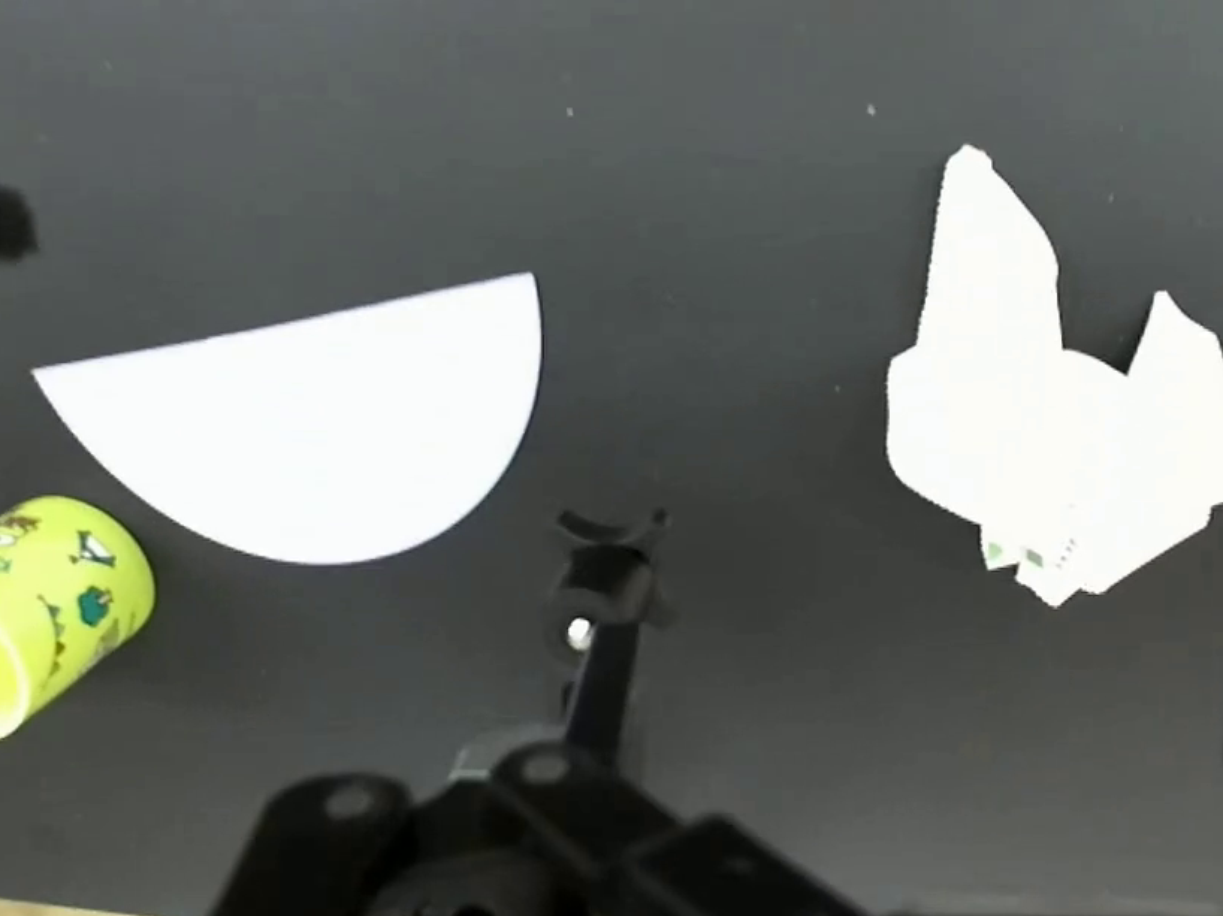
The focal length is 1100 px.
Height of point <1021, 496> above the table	0 mm
